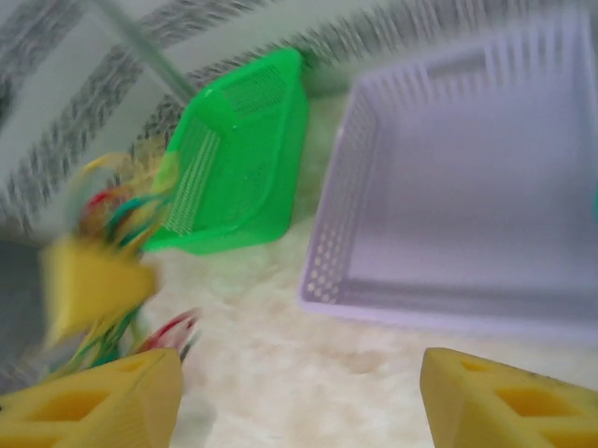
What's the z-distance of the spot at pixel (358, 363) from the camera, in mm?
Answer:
384 millimetres.
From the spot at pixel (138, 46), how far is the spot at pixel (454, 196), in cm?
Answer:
I get 69.1 centimetres.
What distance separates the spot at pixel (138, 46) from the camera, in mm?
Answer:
Maybe 750 millimetres.
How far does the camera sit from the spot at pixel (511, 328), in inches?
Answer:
10.5 inches or so.
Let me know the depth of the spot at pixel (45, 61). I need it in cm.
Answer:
The depth is 63.3 centimetres.
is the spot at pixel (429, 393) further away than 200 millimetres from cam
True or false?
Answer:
false
